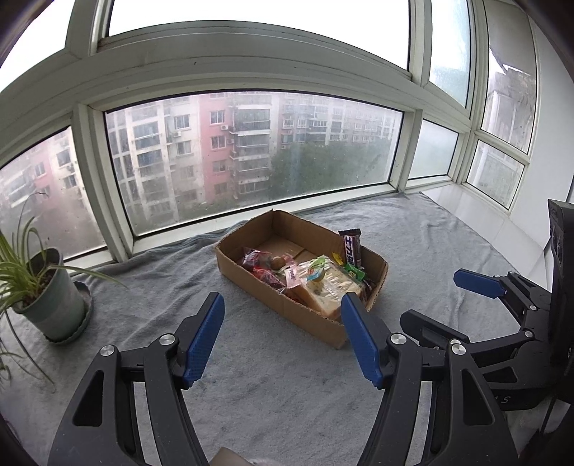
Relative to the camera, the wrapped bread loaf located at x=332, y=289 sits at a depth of 0.312 m.
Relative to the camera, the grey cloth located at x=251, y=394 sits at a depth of 0.224 m.
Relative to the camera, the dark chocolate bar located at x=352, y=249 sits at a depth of 0.367 m.
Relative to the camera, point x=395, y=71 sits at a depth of 0.455 m.
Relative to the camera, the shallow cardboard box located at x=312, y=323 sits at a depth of 0.277 m.
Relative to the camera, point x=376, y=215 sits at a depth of 0.585 m.
